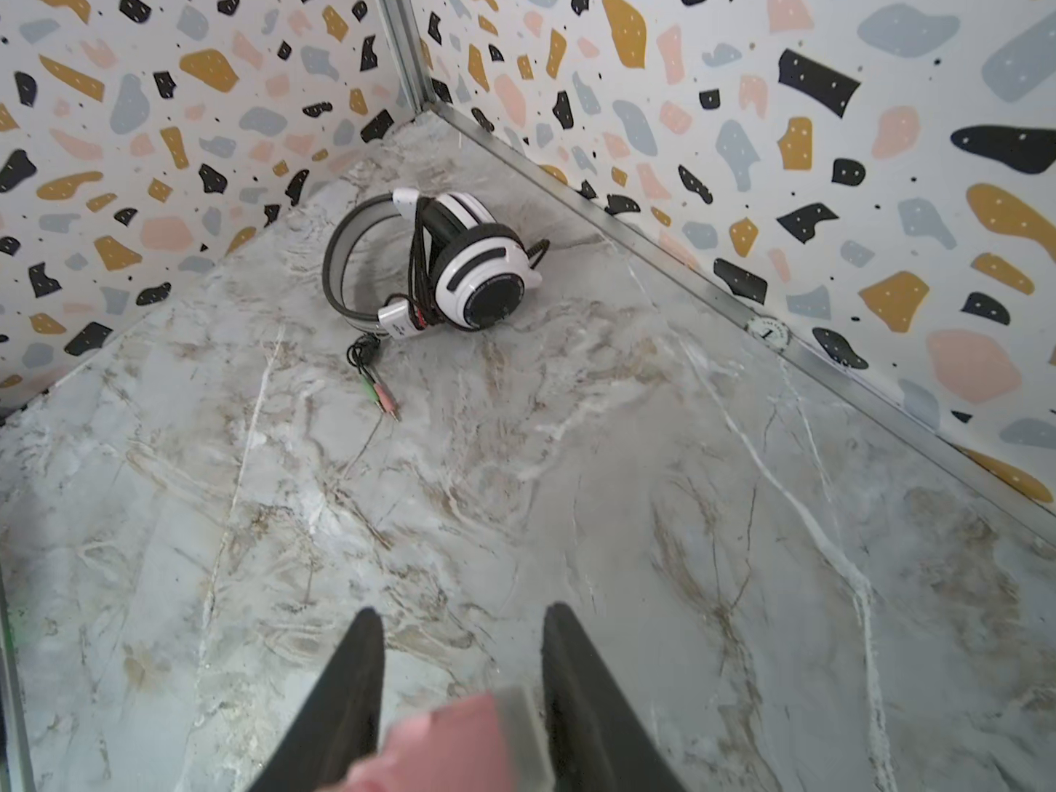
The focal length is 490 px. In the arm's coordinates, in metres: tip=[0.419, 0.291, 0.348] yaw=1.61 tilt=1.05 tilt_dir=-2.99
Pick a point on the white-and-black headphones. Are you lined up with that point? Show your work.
White-and-black headphones: at (472, 267)
Going straight down, the gripper lands at: (543, 675)
Offset right in the image ≈ -0.032 m
Offset up in the image ≈ 0.294 m
Image right, in the arm's axes = (cos(yaw), sin(yaw)) = (cos(1.61), sin(1.61)) = (-0.039, 0.999)
Image up, in the arm's axes = (-sin(yaw), cos(yaw)) = (-0.999, -0.039)
Move = offset right × image right + offset up × image up = -0.032 × (-0.039, 0.999) + 0.294 × (-0.999, -0.039) = (-0.292, -0.043) m
New position = tip + move = (0.419, 0.291) + (-0.292, -0.043) = (0.127, 0.248) m
Distance to move = √((-0.292)² + (-0.043)²) = 0.295 m
Lined up (within 0.02 m)? 0.295 ≥ 0.02, so no
